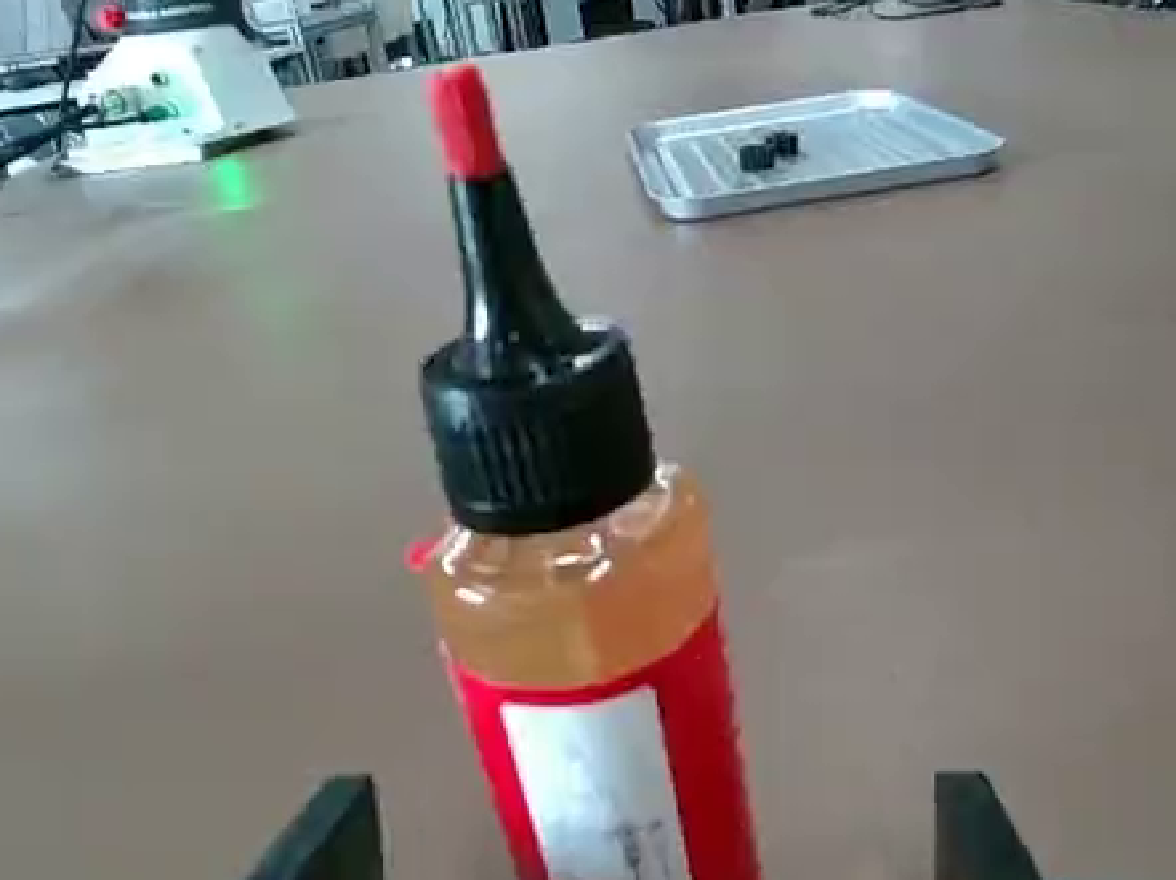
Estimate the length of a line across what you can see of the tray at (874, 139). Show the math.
Real size: about 19.9 cm
Edges: (642, 176), (970, 123)
Size in pixels = sqrt((970 - 642)^2 + (176 - 123)^2) = 332 px
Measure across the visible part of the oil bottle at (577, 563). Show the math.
Real size: about 2.9 cm
Edges: (431, 586), (705, 544)
Size in pixels = sqrt((705 - 431)^2 + (586 - 544)^2) = 277 px
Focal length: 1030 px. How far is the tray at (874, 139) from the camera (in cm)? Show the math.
Distance from the camera = focal length * real size / size in pixels = 1030 * 19.9 / 332 = 61.7 cm
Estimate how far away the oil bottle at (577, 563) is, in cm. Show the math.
Distance from the camera = focal length * real size / size in pixels = 1030 * 2.9 / 277 = 10.8 cm
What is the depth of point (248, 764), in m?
0.21
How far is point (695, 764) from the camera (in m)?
0.12
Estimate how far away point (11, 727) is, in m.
0.23
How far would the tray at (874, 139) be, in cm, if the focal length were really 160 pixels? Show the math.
Distance from the camera = focal length * real size / size in pixels = 160 * 19.9 / 332 = 9.6 cm
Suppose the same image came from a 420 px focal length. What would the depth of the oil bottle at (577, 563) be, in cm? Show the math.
Distance from the camera = focal length * real size / size in pixels = 420 * 2.9 / 277 = 4.4 cm
